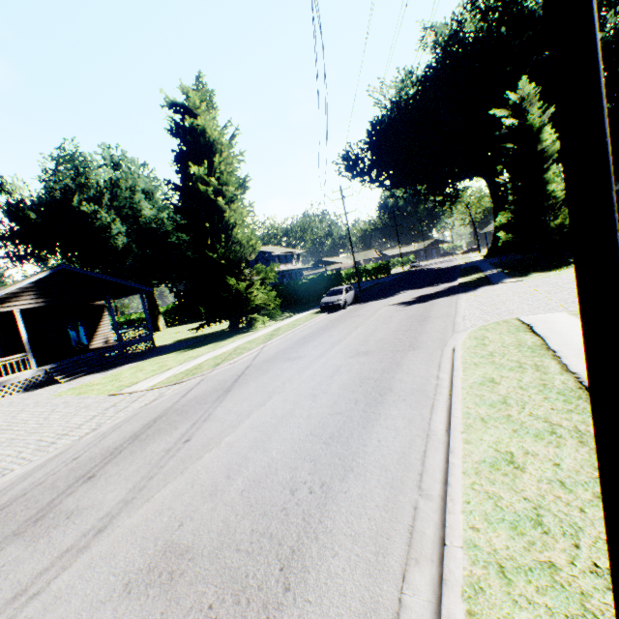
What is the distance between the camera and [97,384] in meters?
14.9

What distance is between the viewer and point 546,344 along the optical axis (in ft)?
25.3

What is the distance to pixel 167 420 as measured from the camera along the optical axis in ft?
26.9

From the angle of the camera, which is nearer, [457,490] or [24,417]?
[457,490]

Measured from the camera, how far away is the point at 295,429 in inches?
246

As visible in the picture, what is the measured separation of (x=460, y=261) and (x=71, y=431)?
57.5m

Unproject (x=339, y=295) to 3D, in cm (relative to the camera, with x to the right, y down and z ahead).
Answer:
(234, -108, 2375)

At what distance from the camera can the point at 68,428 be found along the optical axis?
906 cm

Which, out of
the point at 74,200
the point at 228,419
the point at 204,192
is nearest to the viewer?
the point at 228,419

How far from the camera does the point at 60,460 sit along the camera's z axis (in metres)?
7.08

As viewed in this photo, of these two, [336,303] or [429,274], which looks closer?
[336,303]

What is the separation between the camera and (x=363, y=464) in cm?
474

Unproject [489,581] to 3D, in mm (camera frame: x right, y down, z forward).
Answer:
(1545, 2332, 2650)

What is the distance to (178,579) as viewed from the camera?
3.41m

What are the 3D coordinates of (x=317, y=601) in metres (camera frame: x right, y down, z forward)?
(0.08, 2.73, 2.90)

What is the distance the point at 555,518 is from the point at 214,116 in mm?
25398

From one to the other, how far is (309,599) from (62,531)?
4105 mm

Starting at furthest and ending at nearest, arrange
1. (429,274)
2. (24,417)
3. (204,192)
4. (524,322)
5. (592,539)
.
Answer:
(429,274) → (204,192) → (24,417) → (524,322) → (592,539)

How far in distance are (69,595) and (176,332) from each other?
1290 inches

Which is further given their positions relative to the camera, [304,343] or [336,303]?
[336,303]

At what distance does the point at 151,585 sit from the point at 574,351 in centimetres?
875

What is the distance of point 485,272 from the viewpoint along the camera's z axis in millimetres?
28047

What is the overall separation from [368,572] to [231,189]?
22521 millimetres
